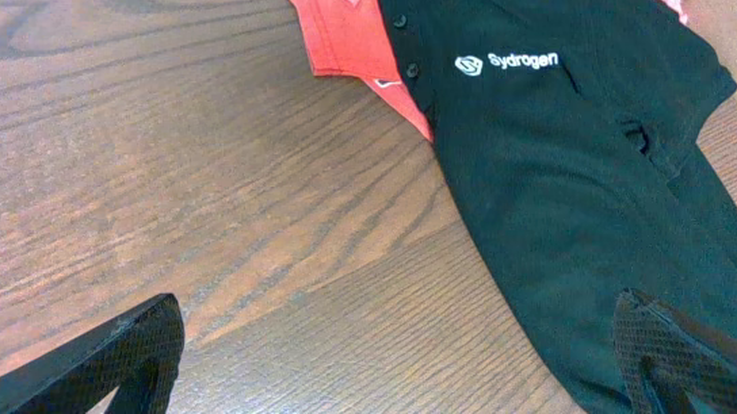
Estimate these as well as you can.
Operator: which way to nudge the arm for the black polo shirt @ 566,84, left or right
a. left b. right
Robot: b. right
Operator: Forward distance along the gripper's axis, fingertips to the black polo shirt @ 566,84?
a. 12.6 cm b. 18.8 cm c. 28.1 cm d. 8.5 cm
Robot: c. 28.1 cm
